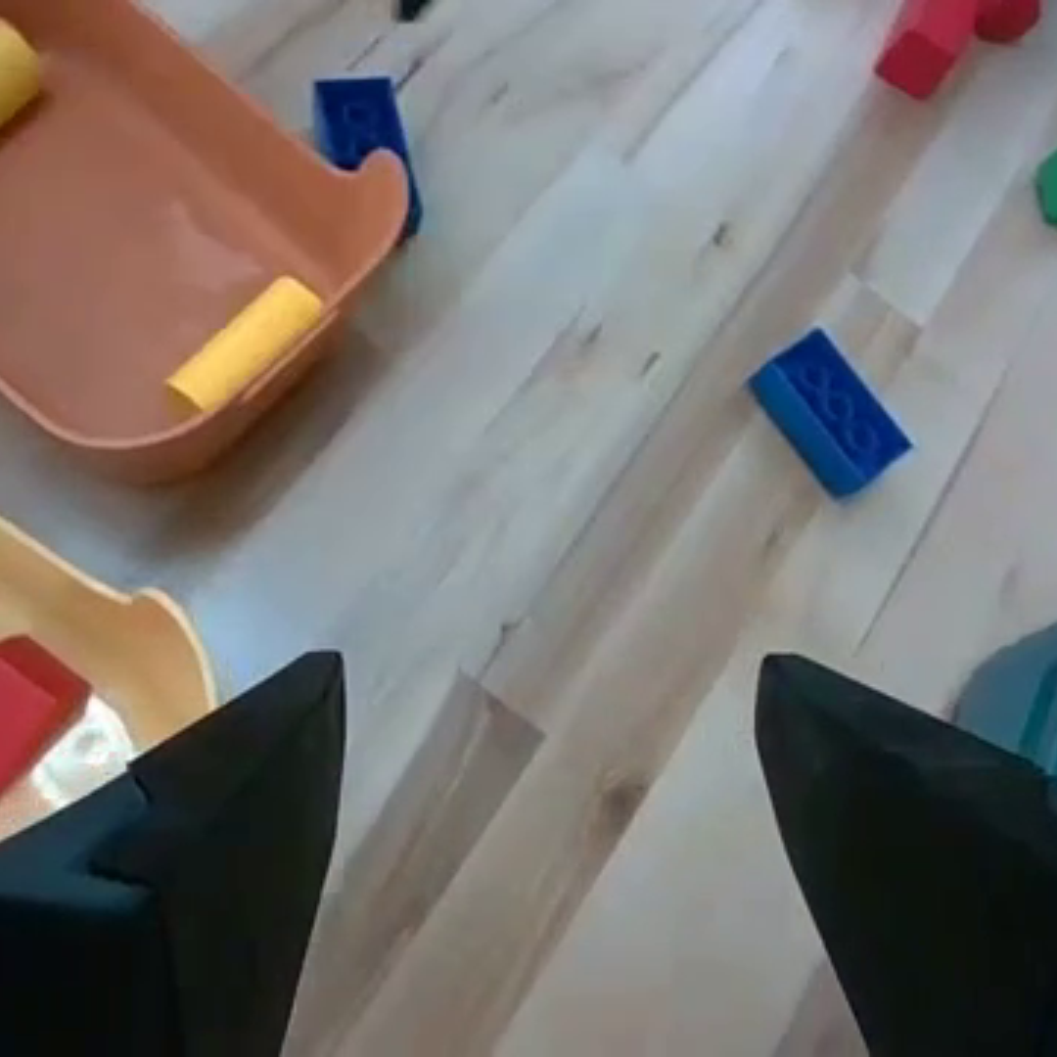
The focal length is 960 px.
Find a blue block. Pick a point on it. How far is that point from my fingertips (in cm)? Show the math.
Where the fingertips would meet: at (557, 704), depth ~ 11.0 cm
Blue block: at (835, 424), depth ~ 39.3 cm
Forward = object depth - fingertip depth = 39.3 - 11.0 = 28.3 cm
Right of the fingertips ~ 14.1 cm
Down from the fingertips ~ -6.6 cm
Straight-line distance = sqrt(forward**2 + right**2 + down**2) = sqrt(28.3**2 + 14.1**2 + (-6.6)**2) = 32.3 cm
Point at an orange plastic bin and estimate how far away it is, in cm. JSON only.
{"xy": [139, 204], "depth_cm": 37.0}
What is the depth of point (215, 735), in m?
0.082
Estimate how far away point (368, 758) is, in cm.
33.4
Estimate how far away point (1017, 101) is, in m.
0.496
